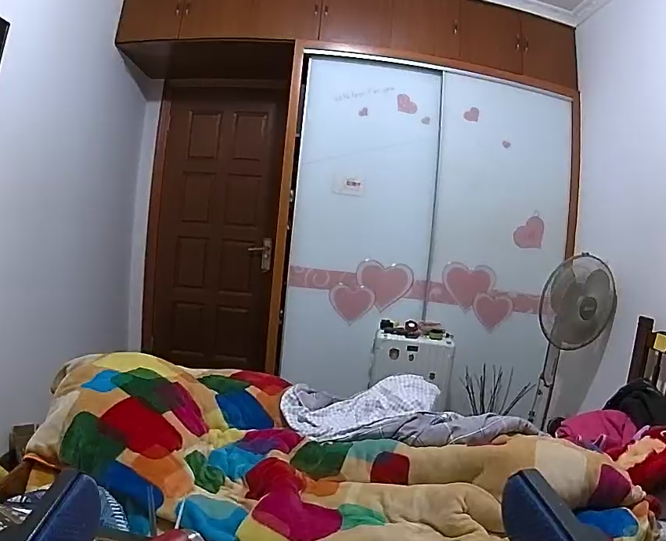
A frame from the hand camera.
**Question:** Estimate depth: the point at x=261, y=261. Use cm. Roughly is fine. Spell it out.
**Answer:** Two hundred ninety-four centimetres.

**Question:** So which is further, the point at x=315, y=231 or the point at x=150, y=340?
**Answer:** The point at x=150, y=340.

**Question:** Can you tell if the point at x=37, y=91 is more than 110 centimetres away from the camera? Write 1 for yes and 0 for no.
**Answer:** 1

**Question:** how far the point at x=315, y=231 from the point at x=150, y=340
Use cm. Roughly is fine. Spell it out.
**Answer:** One hundred thirty-nine centimetres.

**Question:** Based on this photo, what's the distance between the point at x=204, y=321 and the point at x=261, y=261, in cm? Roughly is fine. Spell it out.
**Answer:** Fifty-two centimetres.

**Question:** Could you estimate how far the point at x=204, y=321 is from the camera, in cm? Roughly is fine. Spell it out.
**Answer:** Two hundred ninety-five centimetres.

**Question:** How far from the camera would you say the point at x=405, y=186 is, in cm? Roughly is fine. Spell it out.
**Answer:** Two hundred thirty-seven centimetres.

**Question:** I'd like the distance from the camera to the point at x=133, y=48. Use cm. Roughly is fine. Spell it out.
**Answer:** Two hundred thirty-five centimetres.

